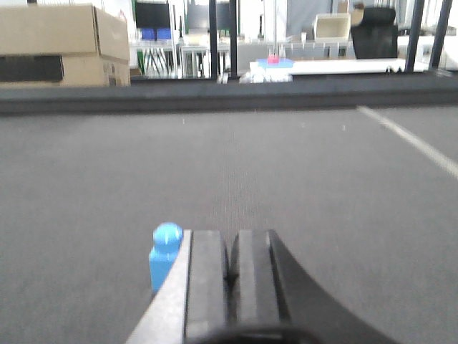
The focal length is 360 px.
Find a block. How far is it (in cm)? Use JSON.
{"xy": [165, 254], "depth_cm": 32.6}
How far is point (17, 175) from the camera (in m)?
0.619
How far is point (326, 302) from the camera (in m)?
0.081
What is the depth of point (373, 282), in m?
0.340
